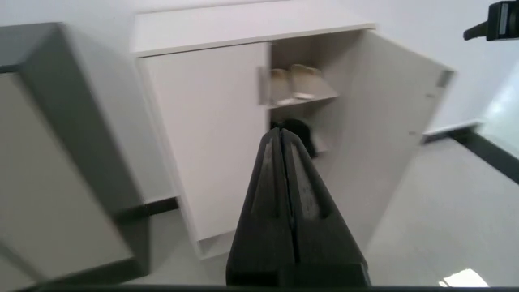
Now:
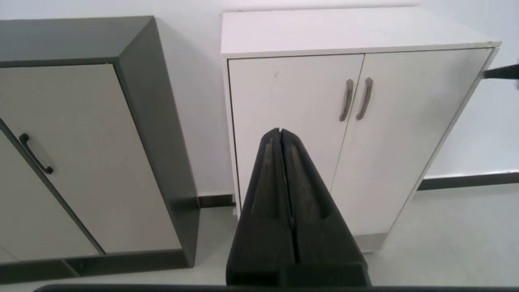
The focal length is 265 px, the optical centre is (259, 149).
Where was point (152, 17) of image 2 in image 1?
[58, 23]
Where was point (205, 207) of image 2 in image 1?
[154, 213]
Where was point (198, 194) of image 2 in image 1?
[145, 201]
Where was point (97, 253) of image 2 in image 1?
[34, 282]
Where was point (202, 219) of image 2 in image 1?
[152, 226]
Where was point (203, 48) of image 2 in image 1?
[120, 52]
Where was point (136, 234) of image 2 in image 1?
[78, 251]
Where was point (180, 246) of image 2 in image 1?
[132, 255]
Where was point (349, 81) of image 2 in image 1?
[258, 68]
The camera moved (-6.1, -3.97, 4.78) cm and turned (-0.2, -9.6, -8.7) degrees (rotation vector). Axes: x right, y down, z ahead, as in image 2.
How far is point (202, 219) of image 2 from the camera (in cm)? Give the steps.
In image 1: (152, 226)
Lens distortion: small
With the camera's turn undone = (152, 226) rotated by (0.2, 9.6, 8.7) degrees = (191, 208)
Disparity in x = 191 - 202 = -11 px
Pixels from centre = 191 - 259 = -68 px
Depth = (focal length * move right - pixels from centre * move ahead) / disparity = (265 * (-6.1) - (-68) * 4.78) / (-11) = (-1616.5 - (-325.04)) / (-11) = -1291.46 / (-11) = 117.4 cm
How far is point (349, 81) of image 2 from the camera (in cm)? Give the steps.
In image 1: (258, 68)
Lens distortion: small
With the camera's turn undone = (258, 68) rotated by (0.2, 9.6, 8.7) degrees = (315, 70)
Disparity in x = 315 - 349 = -34 px
Pixels from centre = 315 - 259 = 56 px
Depth = (focal length * move right - pixels from centre * move ahead) / disparity = (265 * (-6.1) - 56 * 4.78) / (-34) = (-1616.5 - 267.68) / (-34) = -1884.18 / (-34) = 55.4 cm
